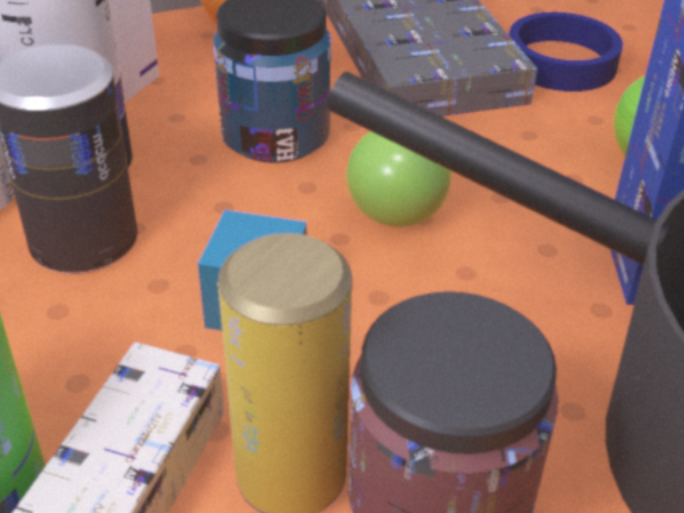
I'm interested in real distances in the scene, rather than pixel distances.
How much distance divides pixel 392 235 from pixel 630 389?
0.210 metres

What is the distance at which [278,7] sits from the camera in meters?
0.622

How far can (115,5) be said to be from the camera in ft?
2.187

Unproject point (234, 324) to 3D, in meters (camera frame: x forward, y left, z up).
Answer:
(0.366, 0.042, -0.026)

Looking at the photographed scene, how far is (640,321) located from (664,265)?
2.62 inches

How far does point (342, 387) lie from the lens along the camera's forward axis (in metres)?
0.397

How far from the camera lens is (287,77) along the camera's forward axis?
0.608m

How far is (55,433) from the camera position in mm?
477

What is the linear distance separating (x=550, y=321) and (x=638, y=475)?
0.421ft

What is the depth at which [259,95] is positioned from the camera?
61.6 centimetres

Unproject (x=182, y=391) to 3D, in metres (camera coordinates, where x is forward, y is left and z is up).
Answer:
(0.450, 0.076, -0.064)

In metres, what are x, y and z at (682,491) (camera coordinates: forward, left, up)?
(0.400, -0.144, -0.099)

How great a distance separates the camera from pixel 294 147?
64.5cm

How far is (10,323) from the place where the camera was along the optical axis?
0.535 meters

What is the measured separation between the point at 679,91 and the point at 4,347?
339 mm

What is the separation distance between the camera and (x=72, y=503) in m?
0.403

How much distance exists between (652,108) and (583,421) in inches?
6.85
